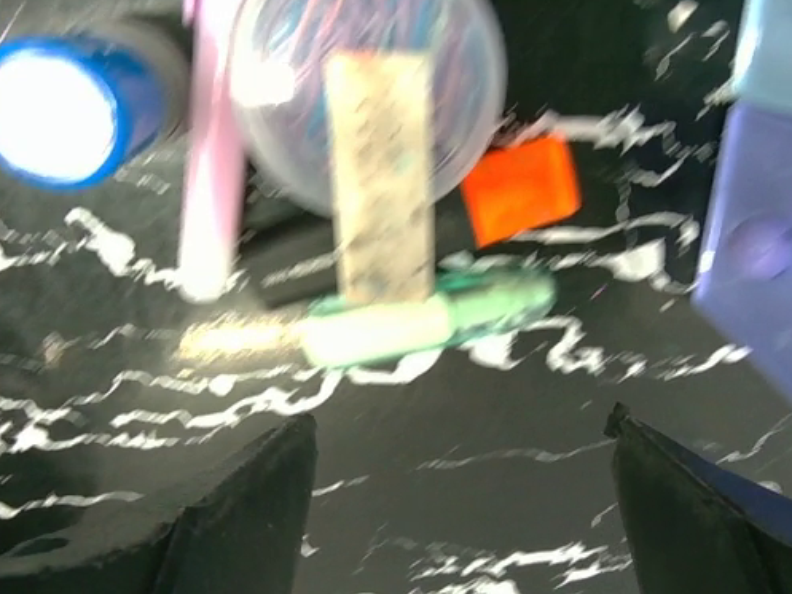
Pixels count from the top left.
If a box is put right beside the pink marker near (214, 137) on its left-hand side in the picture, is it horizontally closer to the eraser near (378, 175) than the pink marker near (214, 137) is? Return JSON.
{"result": "no"}

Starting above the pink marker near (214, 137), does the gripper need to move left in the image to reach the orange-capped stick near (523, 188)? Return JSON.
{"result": "no"}

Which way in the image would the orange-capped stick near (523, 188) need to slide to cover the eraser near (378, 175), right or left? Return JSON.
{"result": "left"}

